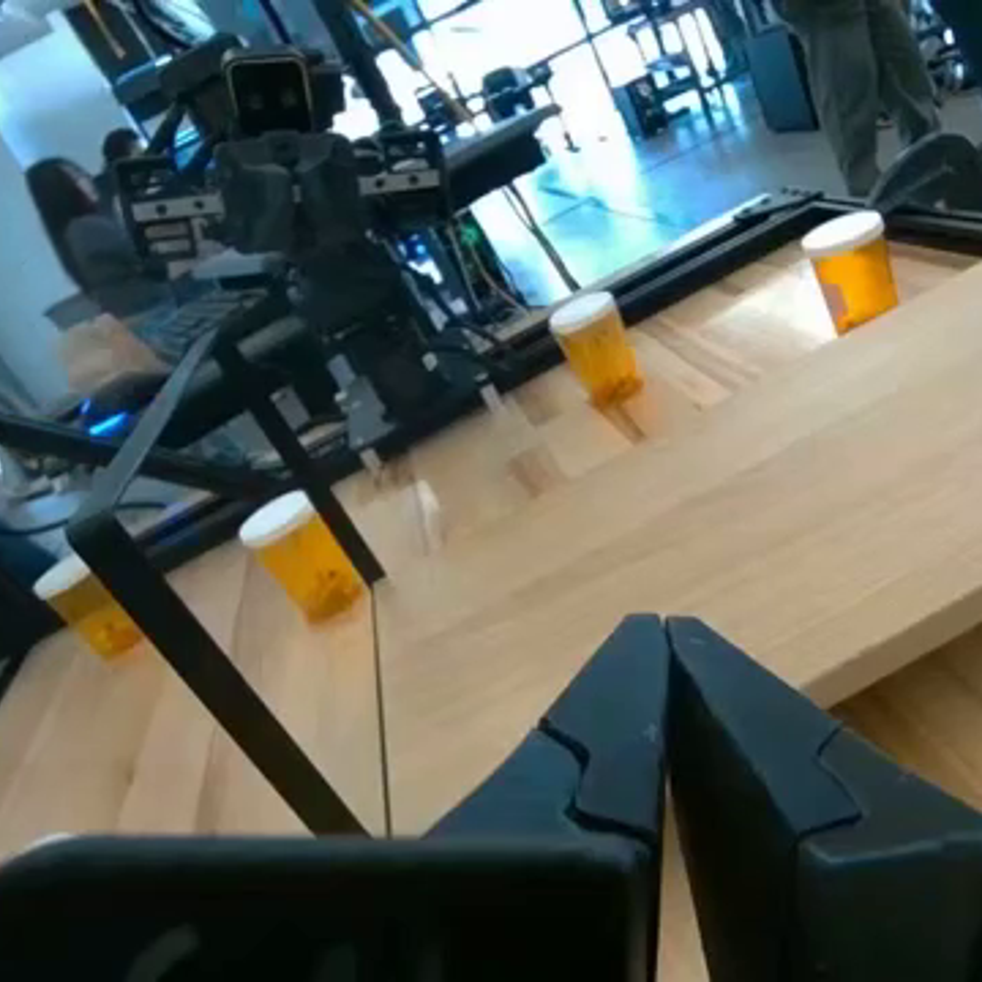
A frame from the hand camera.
Is the white cap located at (844, 233) higher or lower than the gripper's aim point in the wrist camera, and by what distance? Roughly is fine. Answer in a sentence. Go 2 cm up.
What's the approach distance from the fingertips to the white cap located at (844, 233)? Roughly is fine. Tell me briefly. Around 43 cm forward.
Tell me the sideways distance I'd have to cover to line up with the white cap located at (844, 233). Roughly is fine. Answer in a sentence. It comes to 13 cm right.
